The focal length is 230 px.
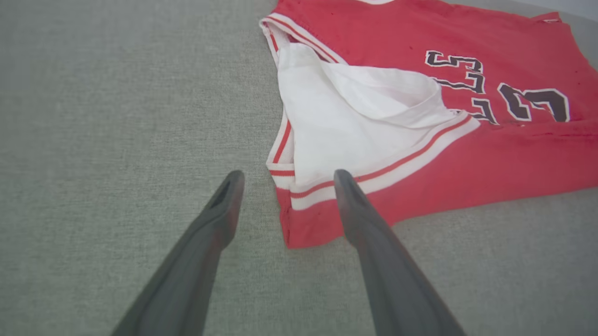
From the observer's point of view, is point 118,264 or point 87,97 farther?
point 87,97

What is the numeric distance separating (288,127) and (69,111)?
0.539ft

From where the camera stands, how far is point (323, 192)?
0.147m

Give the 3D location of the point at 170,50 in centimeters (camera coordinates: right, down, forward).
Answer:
(-11.2, -9.7, 19.8)

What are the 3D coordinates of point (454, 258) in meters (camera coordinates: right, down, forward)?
(0.111, 0.070, 0.158)

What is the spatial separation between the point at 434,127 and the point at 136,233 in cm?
22.3

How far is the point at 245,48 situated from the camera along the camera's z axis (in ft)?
0.681

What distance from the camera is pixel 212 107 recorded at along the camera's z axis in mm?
177

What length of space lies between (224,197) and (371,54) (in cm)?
20.3

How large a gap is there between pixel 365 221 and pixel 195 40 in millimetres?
217

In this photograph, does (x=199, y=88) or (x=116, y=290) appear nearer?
(x=116, y=290)

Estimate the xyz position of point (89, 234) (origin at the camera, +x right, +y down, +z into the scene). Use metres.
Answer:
(-0.127, 0.046, 0.135)

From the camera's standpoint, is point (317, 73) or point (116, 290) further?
point (317, 73)

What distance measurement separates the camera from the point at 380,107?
0.596 feet

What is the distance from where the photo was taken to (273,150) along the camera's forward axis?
167mm

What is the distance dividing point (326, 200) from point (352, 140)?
51 mm

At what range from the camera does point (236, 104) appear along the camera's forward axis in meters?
0.181

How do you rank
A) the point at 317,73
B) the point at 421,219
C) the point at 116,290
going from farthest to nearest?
1. the point at 317,73
2. the point at 421,219
3. the point at 116,290

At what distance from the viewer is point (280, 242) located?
0.484ft

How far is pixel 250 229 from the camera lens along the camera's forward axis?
0.147 meters

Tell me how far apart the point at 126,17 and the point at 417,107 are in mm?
282

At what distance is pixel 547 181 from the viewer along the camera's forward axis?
0.183 meters

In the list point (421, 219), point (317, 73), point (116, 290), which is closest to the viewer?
point (116, 290)
